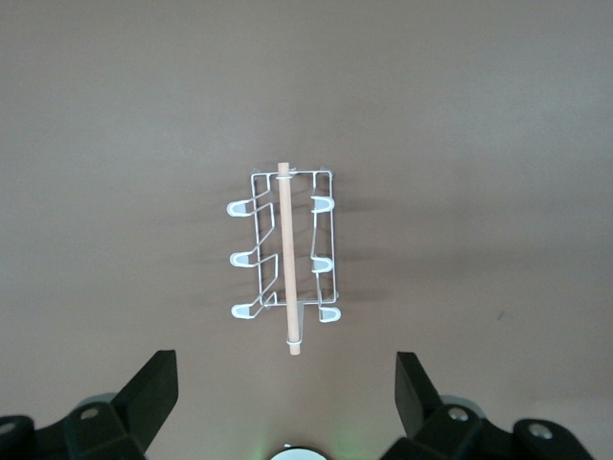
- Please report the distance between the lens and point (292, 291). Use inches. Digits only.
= 18.7
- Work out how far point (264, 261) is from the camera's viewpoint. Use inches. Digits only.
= 25.6
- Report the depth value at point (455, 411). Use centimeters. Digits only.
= 10.4
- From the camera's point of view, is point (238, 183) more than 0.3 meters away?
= Yes
